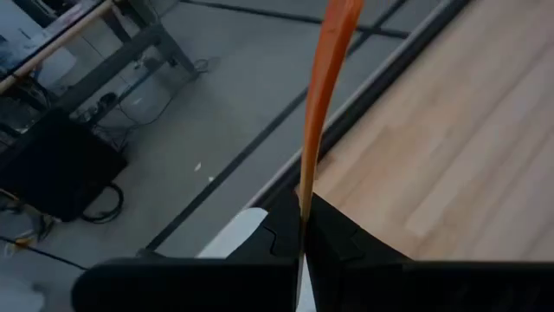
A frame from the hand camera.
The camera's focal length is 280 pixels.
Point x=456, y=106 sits 346 millimeters from the camera.
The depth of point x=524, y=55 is 349 millimeters.
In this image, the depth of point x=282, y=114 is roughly 1802 millimeters.
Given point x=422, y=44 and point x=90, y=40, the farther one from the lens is point x=90, y=40.
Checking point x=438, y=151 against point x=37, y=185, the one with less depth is point x=438, y=151.
